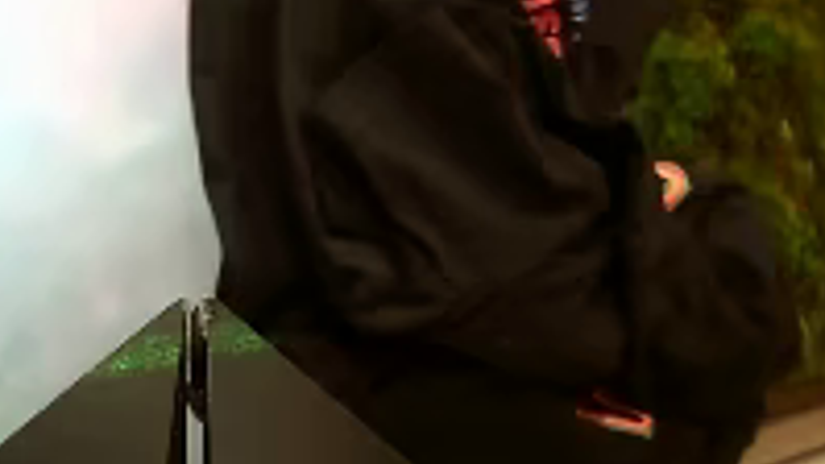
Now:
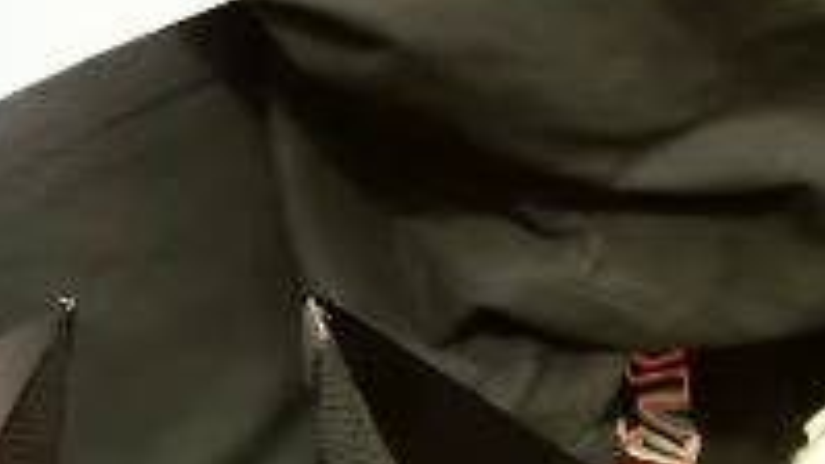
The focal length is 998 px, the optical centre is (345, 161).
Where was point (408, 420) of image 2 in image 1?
on the gripper
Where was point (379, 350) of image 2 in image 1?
on the gripper
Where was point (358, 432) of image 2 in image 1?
on the gripper
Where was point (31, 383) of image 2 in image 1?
on the gripper
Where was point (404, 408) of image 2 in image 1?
on the gripper
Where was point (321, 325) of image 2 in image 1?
on the gripper
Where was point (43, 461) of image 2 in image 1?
on the gripper
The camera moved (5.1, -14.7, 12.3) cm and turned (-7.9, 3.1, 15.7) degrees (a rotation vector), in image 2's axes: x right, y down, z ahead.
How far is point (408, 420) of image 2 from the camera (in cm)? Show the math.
Same point in image 1: it moves with the camera, so can't triangulate
Depth ~ 11.6 cm
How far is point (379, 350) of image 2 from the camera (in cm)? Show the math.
Same point in image 1: it moves with the camera, so can't triangulate
Depth ~ 14.0 cm
